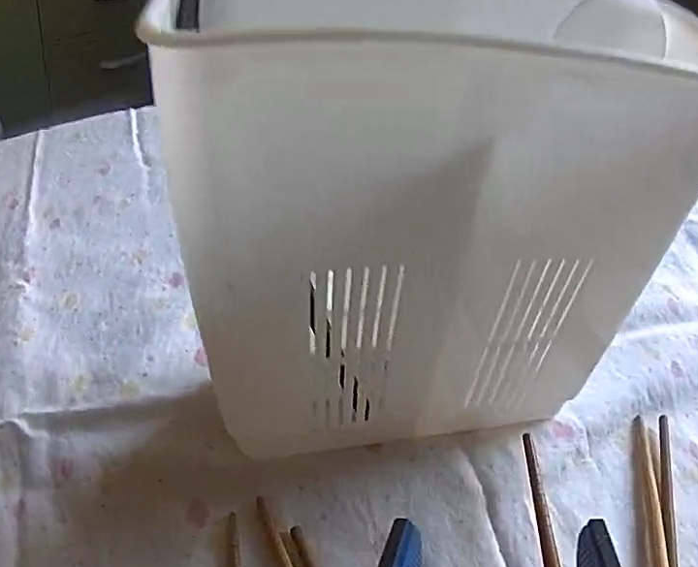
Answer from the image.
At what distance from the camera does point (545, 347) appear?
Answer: 18.4 cm
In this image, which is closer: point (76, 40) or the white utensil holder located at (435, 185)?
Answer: The white utensil holder located at (435, 185)
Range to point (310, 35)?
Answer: 10.0 cm
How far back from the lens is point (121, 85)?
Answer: 168.3 cm
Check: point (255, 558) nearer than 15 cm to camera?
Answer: No
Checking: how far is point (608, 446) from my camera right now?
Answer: 22.2 cm
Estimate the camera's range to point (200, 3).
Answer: 14.0 cm
